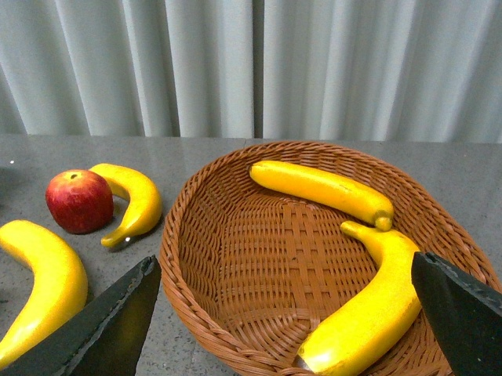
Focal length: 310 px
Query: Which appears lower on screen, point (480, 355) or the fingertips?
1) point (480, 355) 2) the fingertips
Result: 1
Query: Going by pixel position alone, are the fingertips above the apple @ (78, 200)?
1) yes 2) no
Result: 2
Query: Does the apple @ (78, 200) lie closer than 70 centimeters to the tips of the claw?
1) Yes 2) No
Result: 1
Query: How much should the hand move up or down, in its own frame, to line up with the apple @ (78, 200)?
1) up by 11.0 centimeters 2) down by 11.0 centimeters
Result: 2
